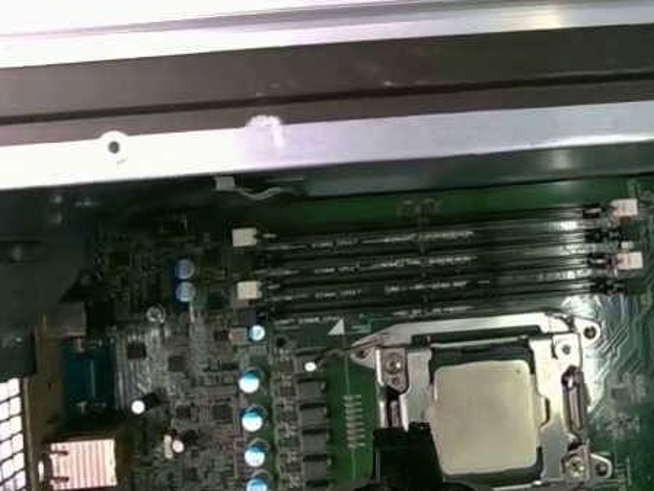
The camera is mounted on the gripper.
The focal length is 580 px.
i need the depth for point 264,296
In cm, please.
That's 23.2 cm.
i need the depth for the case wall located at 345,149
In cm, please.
That's 8.8 cm.
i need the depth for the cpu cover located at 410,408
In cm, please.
That's 22.8 cm.
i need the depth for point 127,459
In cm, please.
That's 22.7 cm.
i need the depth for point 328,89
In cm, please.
That's 8.6 cm.
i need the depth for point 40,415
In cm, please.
That's 21.3 cm.
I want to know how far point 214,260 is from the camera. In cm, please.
Point 214,260 sits about 23.9 cm away.
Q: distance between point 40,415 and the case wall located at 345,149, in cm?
Best guess: 17.9 cm.
